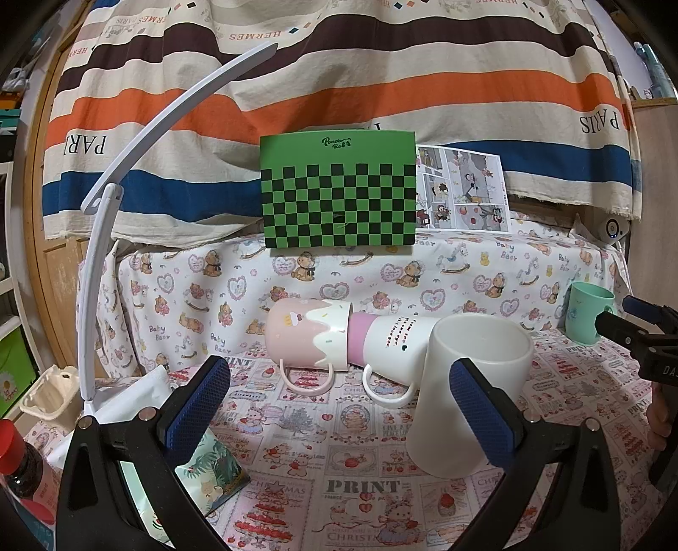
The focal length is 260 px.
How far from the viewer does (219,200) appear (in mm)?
329

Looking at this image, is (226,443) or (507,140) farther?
(507,140)

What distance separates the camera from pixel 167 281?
0.332 metres

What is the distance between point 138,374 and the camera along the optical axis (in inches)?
14.55

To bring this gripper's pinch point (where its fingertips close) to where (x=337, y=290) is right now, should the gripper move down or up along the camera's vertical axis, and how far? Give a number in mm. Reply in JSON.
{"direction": "up", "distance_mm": 25}

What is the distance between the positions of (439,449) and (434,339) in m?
0.080

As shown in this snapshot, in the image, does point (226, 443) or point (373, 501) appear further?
point (226, 443)

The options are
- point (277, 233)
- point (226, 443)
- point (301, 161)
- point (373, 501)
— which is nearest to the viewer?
point (373, 501)

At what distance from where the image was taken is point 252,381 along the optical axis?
0.911ft

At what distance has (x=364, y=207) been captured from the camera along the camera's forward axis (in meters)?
0.275

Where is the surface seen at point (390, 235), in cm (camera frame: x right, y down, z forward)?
(5.8, -5.3, 28.5)

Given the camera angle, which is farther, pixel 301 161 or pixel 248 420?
pixel 301 161

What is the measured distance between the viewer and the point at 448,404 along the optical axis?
0.135m

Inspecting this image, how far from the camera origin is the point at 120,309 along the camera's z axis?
0.329m

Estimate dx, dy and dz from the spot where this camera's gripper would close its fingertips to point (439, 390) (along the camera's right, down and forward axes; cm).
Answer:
(6.2, 3.1, 1.2)

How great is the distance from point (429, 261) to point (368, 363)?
0.146 meters

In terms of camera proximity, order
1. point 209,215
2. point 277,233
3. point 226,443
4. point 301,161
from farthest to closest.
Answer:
point 209,215 → point 277,233 → point 301,161 → point 226,443

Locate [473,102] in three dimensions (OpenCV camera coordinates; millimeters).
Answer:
(250, -334, 347)

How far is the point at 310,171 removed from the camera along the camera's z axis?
260 millimetres

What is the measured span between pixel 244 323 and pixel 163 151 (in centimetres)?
28.0

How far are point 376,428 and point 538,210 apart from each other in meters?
0.507

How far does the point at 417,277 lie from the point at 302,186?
0.178 metres

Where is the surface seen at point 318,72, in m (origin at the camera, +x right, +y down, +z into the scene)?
(-0.027, -0.284, 0.266)

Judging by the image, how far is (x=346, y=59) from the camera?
266mm

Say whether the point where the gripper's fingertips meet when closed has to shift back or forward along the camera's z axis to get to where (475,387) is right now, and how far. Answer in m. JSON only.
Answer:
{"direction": "back", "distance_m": 0.049}

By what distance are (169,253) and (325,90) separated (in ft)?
1.062

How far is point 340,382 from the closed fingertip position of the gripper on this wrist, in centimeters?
16.4
